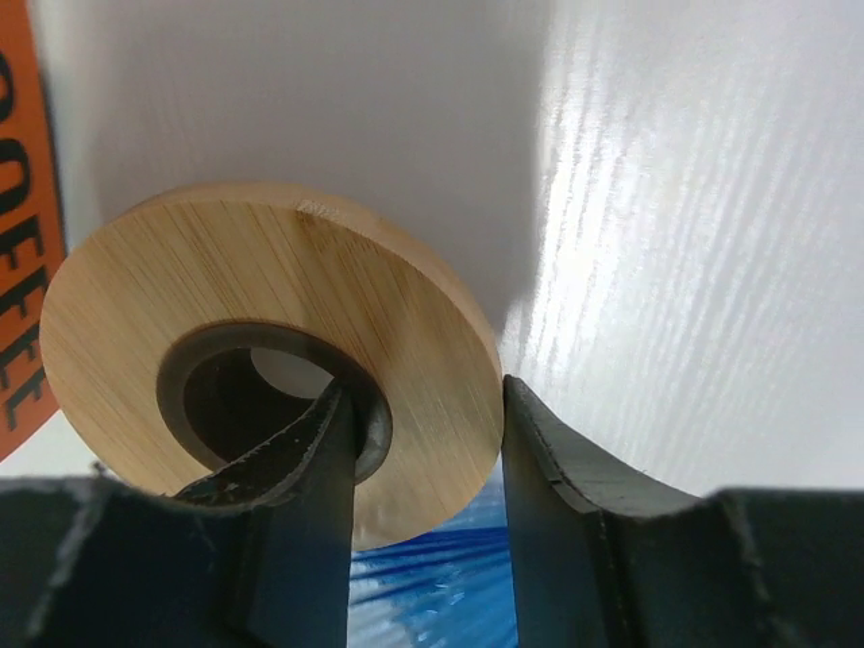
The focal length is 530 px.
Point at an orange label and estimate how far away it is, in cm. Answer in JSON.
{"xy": [31, 228], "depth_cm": 13.3}
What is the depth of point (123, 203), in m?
0.143
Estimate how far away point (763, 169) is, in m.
0.131
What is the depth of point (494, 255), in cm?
14.7
